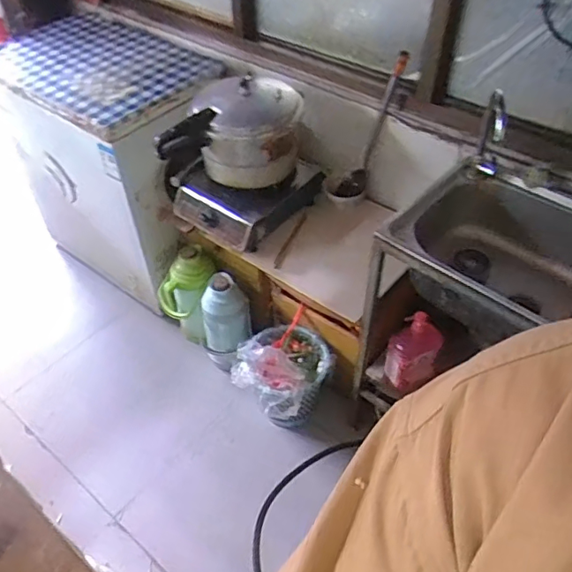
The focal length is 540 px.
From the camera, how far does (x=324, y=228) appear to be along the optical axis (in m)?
1.71

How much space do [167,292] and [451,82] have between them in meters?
1.08

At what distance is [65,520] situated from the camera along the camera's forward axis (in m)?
1.52

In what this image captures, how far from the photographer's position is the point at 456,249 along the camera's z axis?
1.40 m

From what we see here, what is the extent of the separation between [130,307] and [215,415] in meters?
0.66

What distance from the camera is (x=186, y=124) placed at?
54.87 inches

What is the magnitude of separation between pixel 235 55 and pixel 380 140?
0.59 metres

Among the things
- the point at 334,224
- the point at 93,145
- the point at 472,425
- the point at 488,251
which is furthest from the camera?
the point at 334,224

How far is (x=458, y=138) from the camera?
1448mm

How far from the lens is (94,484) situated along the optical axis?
1.66 m

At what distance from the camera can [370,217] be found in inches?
67.33

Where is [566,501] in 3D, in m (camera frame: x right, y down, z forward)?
(0.102, 0.078, 0.195)

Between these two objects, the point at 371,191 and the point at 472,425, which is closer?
the point at 472,425

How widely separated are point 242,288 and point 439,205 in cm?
72.7

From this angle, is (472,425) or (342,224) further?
(342,224)

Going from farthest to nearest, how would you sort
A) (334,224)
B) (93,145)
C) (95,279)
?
1. (95,279)
2. (334,224)
3. (93,145)

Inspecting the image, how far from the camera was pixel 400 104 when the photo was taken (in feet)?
5.14

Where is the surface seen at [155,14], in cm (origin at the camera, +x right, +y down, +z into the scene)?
(-47.9, -99.8, 198.0)

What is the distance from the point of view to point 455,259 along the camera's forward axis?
141.2cm

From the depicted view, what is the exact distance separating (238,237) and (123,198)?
0.40 metres

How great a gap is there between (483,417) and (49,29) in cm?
217.8

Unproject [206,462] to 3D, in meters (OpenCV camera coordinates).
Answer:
(-0.268, 0.590, 1.805)

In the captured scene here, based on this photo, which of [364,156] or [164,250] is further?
[164,250]
